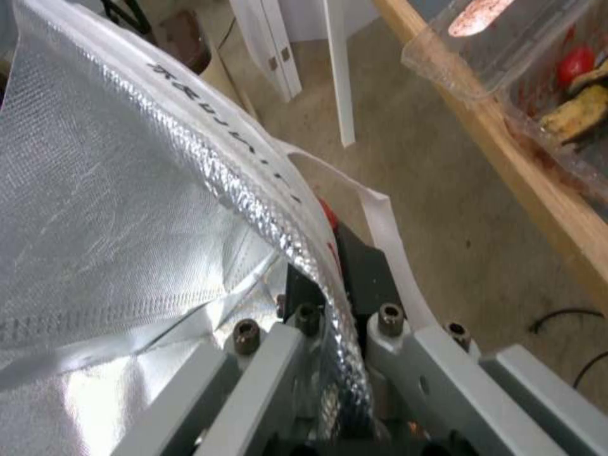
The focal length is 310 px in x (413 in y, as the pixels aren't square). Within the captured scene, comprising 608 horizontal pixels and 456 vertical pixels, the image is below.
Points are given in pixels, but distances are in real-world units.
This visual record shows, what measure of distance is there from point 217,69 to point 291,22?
64.4cm

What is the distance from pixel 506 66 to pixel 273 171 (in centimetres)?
23.5

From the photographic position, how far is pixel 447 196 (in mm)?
1025

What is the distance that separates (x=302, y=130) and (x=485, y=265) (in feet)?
2.63

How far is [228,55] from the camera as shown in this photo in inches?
66.98

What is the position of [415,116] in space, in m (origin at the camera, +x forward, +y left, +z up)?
(1.180, -0.430, 0.326)

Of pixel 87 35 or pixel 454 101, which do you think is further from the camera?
pixel 454 101

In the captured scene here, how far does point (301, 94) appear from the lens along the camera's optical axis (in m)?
1.41

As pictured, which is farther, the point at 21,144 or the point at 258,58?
the point at 258,58

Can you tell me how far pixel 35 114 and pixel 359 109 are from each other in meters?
1.23

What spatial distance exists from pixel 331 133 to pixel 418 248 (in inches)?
20.19

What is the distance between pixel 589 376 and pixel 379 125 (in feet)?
2.78

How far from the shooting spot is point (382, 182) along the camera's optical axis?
1.12m

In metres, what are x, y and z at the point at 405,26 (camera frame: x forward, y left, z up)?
(0.336, -0.112, 0.168)

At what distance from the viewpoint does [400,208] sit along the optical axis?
1.06 m

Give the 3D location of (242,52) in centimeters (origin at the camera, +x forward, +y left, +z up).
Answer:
(167.1, 33.6, 72.3)

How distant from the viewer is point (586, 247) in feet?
0.65

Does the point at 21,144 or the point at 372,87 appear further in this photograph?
the point at 372,87

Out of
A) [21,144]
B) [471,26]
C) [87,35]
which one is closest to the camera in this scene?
[87,35]

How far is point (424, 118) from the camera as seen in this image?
3.818ft

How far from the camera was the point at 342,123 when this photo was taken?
115.0 centimetres

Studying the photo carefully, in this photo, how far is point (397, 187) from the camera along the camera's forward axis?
1.09 m

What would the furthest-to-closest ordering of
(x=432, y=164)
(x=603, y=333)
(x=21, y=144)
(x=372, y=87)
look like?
(x=372, y=87)
(x=432, y=164)
(x=603, y=333)
(x=21, y=144)
